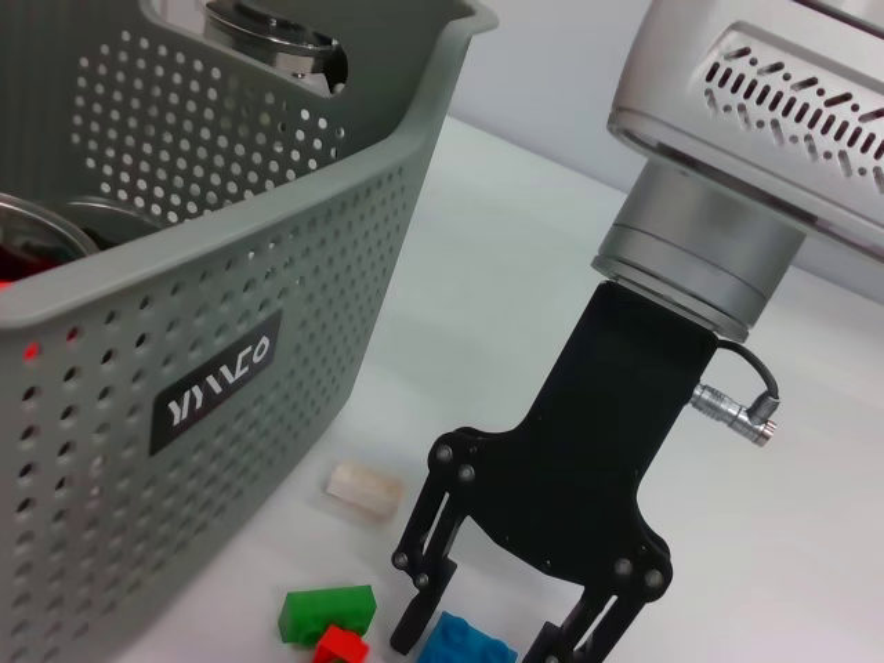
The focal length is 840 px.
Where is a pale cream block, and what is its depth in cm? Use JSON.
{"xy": [362, 488], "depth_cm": 35.1}
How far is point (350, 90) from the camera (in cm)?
38.1
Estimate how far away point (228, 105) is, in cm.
40.9
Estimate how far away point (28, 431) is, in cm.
17.3
